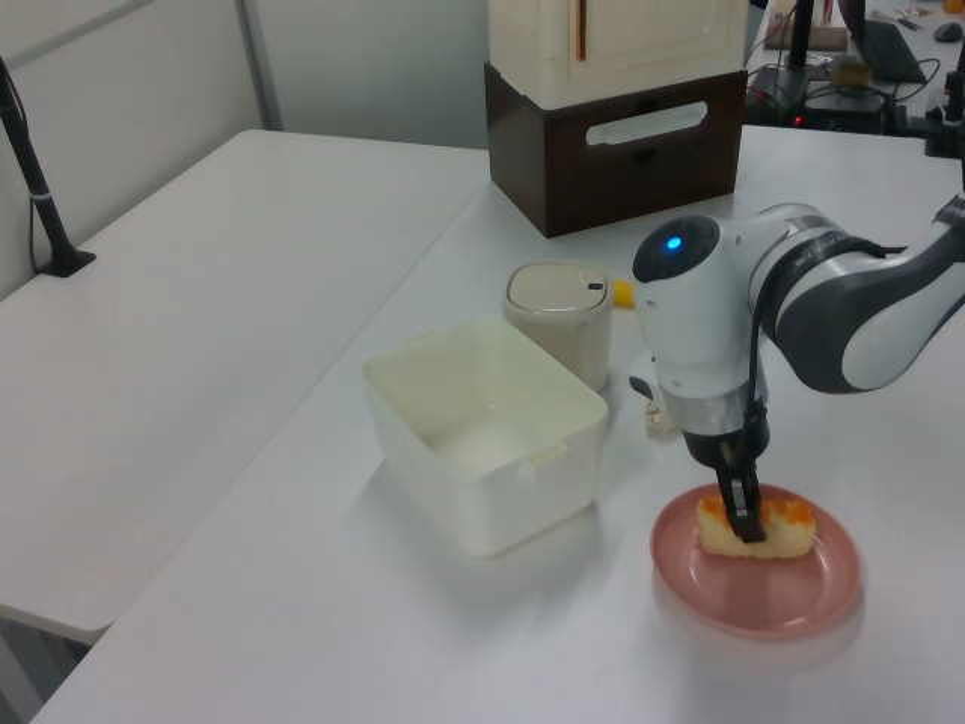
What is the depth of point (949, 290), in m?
0.642
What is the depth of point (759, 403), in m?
0.774
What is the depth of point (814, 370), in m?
0.659
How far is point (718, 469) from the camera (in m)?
0.821
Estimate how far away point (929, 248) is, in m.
0.637
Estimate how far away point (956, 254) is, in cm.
63.1
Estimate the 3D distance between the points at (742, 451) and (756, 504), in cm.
8.6
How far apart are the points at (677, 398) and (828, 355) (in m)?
0.149
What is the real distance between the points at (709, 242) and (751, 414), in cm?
17.0
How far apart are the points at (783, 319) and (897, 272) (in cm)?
8.4
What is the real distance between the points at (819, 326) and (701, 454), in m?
0.208
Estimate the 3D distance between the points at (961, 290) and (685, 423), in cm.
23.8
